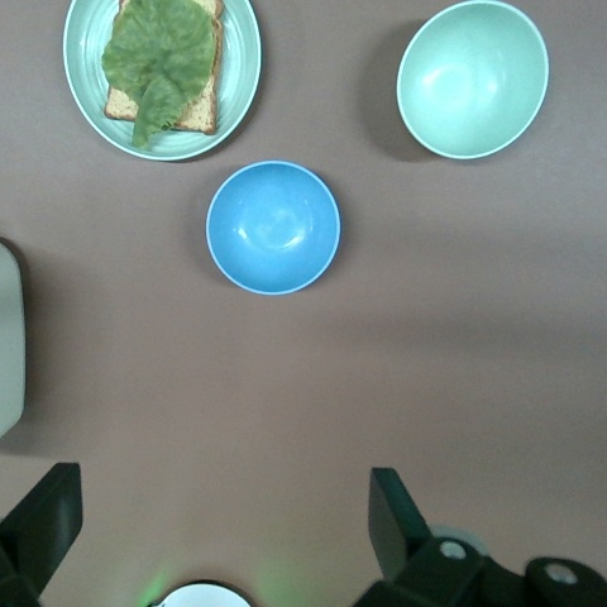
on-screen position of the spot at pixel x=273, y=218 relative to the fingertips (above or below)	Above
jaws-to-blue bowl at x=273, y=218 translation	Right 2.8 centimetres, up 12.8 centimetres and forward 38.6 centimetres
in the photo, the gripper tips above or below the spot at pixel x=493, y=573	Above
